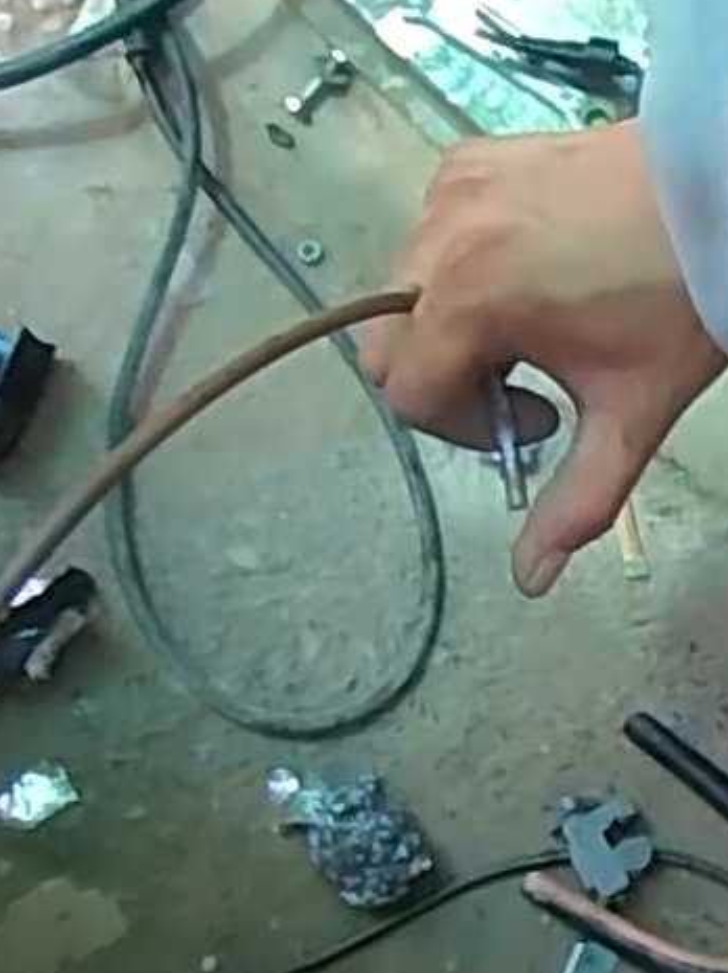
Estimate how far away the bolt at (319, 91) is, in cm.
66.4
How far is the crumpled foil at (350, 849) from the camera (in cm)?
58.3
